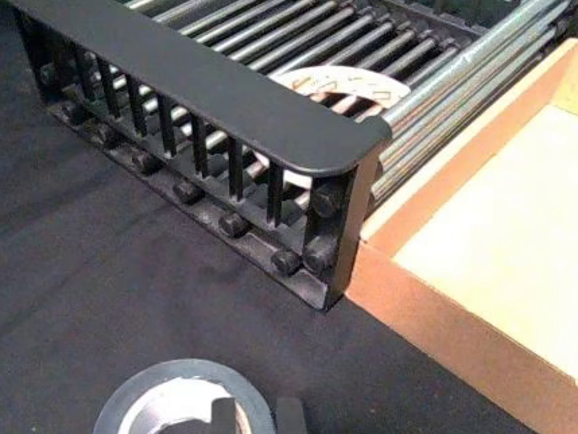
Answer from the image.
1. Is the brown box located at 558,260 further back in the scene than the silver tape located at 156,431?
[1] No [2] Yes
[2]
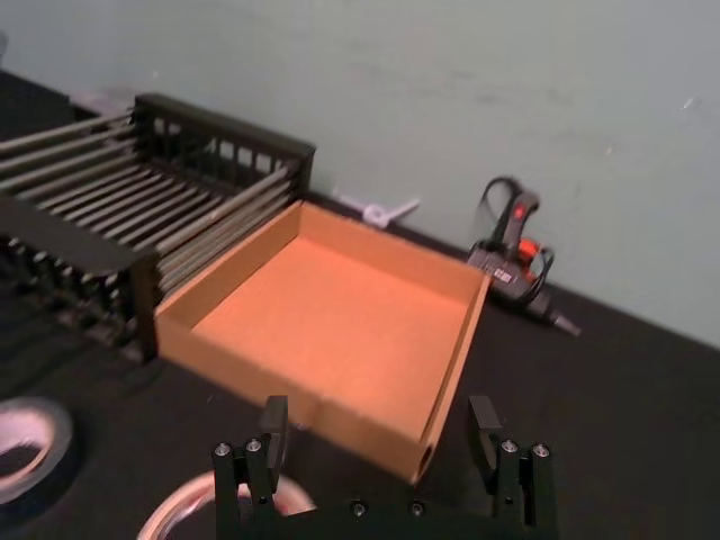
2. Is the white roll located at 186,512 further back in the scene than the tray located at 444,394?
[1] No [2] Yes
[1]
